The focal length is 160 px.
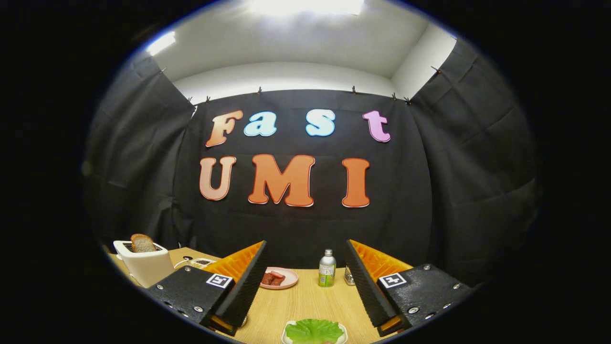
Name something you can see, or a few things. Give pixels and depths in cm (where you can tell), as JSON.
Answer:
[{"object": "pink plate", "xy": [291, 280], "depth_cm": 48.9}, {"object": "cream toaster", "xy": [145, 265]}, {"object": "small dish", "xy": [201, 262], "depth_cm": 50.0}, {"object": "small can", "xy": [349, 276]}, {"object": "small green bottle", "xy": [327, 268], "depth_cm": 45.5}, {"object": "wooden table", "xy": [305, 301]}]

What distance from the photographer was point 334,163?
0.877 m

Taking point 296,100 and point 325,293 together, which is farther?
point 296,100

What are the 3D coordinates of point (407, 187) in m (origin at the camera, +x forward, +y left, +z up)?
(0.789, -0.571, -0.062)

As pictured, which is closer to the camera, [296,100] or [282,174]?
[282,174]

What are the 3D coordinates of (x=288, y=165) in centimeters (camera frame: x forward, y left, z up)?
(88.8, 12.1, 8.6)

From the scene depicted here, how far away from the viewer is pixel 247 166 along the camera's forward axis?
0.909 m

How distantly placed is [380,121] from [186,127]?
5.326 feet

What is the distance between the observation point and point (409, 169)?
0.801 meters

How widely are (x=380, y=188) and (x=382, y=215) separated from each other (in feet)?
0.579

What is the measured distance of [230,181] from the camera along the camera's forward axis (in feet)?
2.947

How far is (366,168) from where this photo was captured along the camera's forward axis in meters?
0.862

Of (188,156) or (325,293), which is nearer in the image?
(325,293)

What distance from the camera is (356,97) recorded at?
1007mm

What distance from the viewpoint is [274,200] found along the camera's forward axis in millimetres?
847

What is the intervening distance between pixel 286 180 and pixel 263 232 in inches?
14.38

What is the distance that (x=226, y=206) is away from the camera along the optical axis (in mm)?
870

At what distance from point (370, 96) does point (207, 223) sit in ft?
5.239
